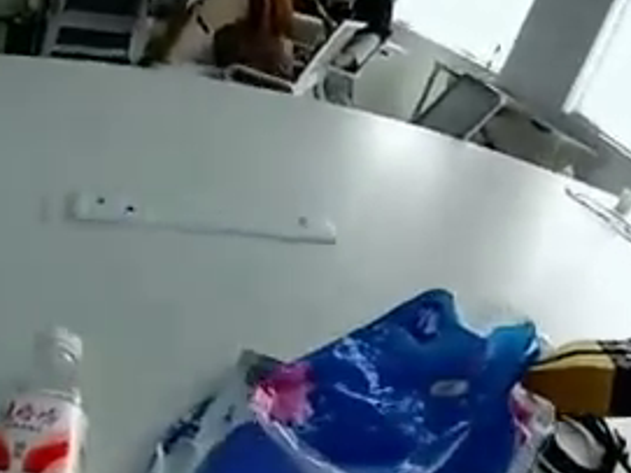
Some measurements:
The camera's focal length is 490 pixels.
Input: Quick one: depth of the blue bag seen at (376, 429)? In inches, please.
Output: 6.5
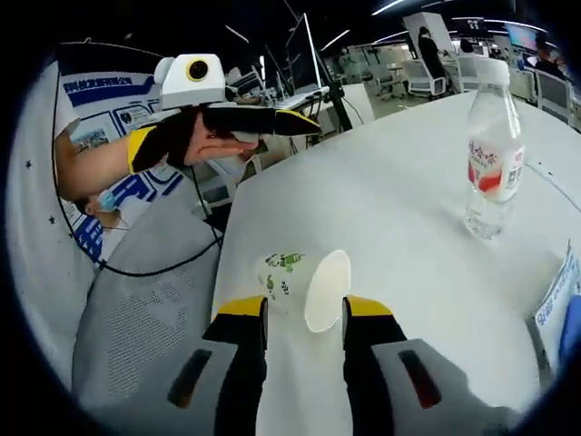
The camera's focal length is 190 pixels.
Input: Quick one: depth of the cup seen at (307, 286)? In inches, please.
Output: 5.2
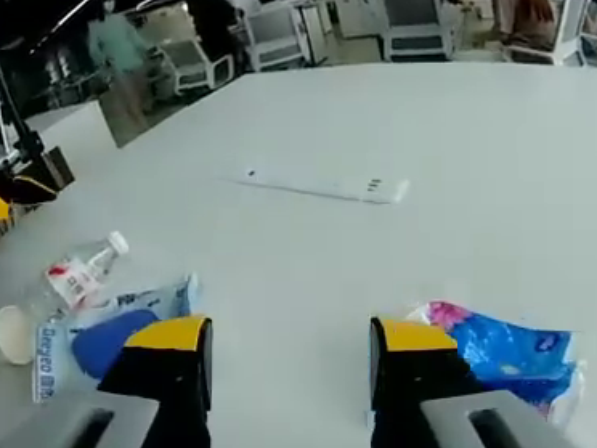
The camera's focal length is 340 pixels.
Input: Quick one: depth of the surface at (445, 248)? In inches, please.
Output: 12.4
